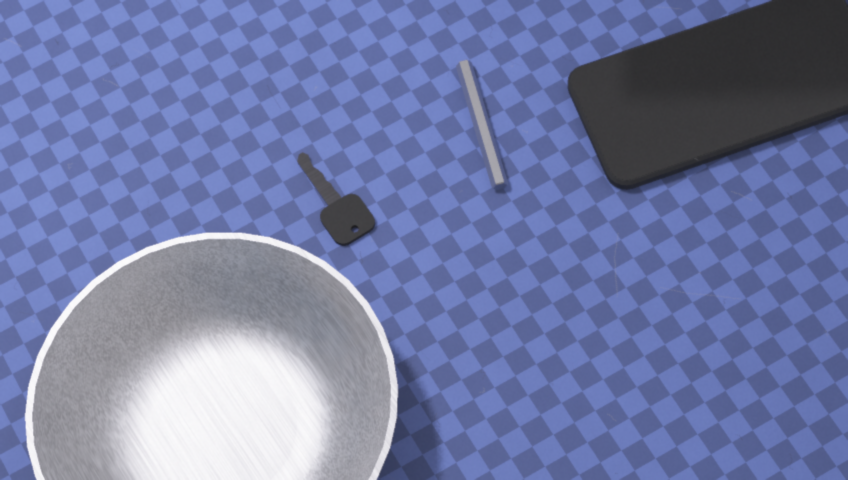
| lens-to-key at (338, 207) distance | 1.038 metres |
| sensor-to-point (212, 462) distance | 0.982 metres |
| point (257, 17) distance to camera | 1.092 metres |
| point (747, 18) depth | 1.064 metres |
